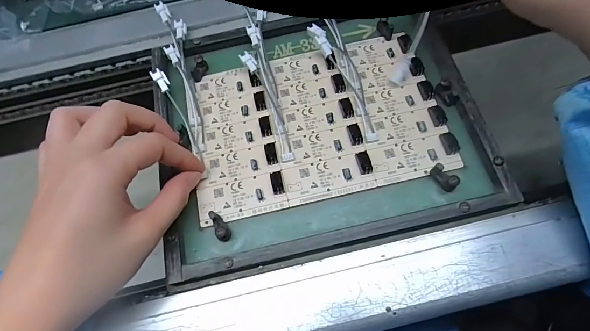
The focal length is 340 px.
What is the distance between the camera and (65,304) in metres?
0.168

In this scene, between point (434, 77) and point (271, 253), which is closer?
point (271, 253)

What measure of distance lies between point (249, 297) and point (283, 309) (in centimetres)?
2.2

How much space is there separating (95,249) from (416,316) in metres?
0.185

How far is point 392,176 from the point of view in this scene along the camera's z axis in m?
0.244

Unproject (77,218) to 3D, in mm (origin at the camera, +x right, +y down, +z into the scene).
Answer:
(-110, 27, 170)

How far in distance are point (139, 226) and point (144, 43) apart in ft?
0.616

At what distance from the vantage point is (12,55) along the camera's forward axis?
0.982 feet

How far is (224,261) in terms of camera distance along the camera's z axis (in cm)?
22.0

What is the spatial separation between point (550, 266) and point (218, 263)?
0.206 metres

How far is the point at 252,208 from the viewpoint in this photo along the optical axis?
0.795 feet

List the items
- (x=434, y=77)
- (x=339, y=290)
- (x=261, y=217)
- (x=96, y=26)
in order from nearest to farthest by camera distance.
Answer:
1. (x=339, y=290)
2. (x=261, y=217)
3. (x=434, y=77)
4. (x=96, y=26)

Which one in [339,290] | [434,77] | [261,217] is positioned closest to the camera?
[339,290]

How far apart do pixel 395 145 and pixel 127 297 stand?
0.713 feet

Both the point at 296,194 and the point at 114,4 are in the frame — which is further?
the point at 114,4

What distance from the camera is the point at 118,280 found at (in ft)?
0.611

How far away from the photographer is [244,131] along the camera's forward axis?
265 mm

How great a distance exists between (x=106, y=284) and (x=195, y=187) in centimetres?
8.7

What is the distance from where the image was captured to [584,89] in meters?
0.190

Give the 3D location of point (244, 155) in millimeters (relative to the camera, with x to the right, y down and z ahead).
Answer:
(-39, -8, 257)

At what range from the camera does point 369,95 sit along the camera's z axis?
270 mm

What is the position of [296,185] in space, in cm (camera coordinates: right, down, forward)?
(0.1, 1.5, 24.6)

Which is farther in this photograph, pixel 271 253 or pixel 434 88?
pixel 434 88
